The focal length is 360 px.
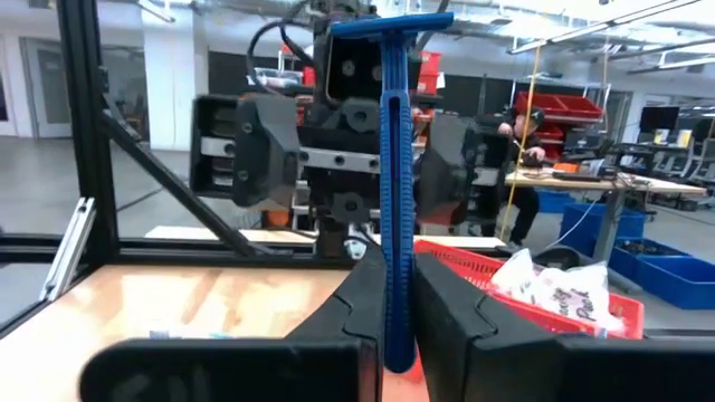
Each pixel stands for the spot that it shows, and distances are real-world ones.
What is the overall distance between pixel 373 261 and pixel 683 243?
4173 mm

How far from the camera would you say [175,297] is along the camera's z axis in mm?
484

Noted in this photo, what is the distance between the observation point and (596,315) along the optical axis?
1.314ft

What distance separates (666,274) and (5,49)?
692.4 centimetres

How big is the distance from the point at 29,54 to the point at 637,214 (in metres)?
6.687

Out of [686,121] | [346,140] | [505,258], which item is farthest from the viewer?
[686,121]

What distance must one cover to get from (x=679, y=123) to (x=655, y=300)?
3035 millimetres

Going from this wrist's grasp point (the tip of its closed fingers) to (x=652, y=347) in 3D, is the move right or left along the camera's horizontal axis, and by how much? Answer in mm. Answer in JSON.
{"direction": "right", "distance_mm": 17}

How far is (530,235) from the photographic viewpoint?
3.374 metres

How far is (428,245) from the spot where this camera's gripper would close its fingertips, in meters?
0.508

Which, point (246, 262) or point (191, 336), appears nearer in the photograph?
point (191, 336)

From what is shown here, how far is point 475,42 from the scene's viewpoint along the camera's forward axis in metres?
4.644

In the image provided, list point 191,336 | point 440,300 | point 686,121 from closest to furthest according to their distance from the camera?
point 440,300, point 191,336, point 686,121

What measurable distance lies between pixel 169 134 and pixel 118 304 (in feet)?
16.294

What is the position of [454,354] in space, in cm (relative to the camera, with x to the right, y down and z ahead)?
(1.7, 2.8, 6.5)

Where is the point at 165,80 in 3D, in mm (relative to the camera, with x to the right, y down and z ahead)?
(-2500, -1565, 4640)

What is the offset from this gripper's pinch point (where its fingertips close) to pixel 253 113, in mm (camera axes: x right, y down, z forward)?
(-65, -64, 76)

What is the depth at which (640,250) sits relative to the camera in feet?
9.235

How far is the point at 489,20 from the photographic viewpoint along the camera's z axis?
444.5 centimetres

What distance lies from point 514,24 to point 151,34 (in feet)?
15.035

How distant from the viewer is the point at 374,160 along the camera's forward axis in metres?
0.210

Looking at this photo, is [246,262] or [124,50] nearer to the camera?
[246,262]

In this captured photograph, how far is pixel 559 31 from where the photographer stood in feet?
14.901

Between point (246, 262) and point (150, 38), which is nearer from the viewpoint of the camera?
point (246, 262)

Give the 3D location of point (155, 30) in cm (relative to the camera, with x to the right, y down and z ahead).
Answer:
(-256.3, -215.9, 451.4)

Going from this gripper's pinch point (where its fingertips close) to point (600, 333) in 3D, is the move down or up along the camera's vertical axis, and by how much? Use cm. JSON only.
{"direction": "down", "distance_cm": 11.5}

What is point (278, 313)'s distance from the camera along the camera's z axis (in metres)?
0.466
